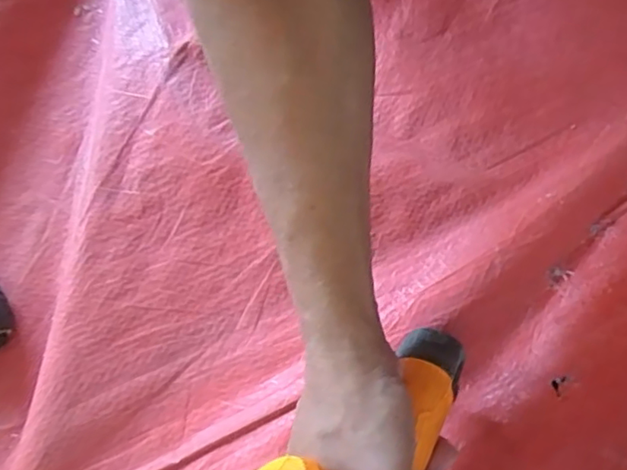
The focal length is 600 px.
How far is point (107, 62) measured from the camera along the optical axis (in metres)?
0.540

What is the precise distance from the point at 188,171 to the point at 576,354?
330 millimetres

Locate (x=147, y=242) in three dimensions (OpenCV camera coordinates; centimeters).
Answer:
(-12.7, 0.6, 48.8)

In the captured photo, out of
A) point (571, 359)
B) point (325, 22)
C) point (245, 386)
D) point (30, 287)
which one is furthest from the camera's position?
point (30, 287)

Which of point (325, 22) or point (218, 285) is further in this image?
point (218, 285)

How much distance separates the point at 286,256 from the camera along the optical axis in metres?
0.333

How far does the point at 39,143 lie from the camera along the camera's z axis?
545 mm

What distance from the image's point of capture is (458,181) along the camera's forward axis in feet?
1.576

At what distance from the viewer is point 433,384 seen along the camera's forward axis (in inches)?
14.79

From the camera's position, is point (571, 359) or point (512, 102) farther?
point (512, 102)

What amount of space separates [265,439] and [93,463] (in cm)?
12.9

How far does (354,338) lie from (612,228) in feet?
0.851

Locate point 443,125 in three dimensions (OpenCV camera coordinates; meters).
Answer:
(0.110, -0.092, 0.493)

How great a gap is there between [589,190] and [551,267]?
0.069 m

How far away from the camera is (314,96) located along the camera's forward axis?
0.316 m

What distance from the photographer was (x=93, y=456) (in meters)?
0.461

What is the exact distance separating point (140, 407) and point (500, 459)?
0.270 m

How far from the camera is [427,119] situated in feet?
1.626

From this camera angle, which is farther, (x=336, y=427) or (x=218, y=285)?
(x=218, y=285)

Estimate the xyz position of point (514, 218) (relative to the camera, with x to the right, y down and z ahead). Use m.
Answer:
(0.161, -0.013, 0.460)

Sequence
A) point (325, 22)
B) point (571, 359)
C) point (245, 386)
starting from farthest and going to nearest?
1. point (245, 386)
2. point (571, 359)
3. point (325, 22)

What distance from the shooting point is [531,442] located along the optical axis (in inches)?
16.12

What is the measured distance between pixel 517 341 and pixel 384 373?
16.9cm
